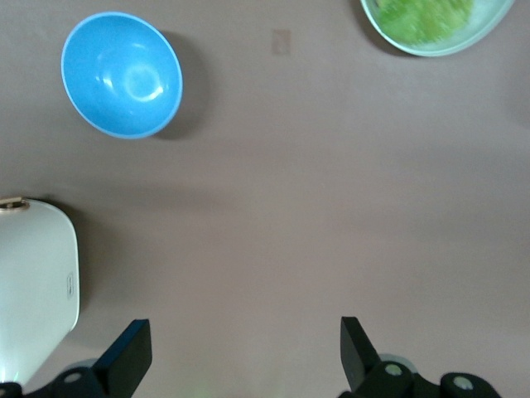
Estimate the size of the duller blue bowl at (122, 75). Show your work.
Physical size: about 13.3 cm
Edges: (81, 115), (161, 35)
Size in the image = sqrt((161 - 81)^2 + (115 - 35)^2) = 113 px
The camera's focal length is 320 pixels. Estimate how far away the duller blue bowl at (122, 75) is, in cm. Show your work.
Depth = focal length * physical size / size in the image = 320 * 13.3 / 113 = 37.7 cm
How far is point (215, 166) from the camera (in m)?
0.46
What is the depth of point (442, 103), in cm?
44.1
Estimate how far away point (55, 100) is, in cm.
42.1
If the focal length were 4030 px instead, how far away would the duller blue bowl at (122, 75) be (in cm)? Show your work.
Depth = focal length * physical size / size in the image = 4030 * 13.3 / 113 = 474.3 cm
